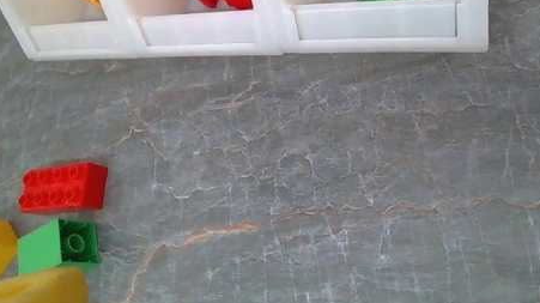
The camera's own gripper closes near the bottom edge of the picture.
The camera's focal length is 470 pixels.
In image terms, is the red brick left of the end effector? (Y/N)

Y.

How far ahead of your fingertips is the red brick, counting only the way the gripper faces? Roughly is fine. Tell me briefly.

About 21 centimetres, forward only.

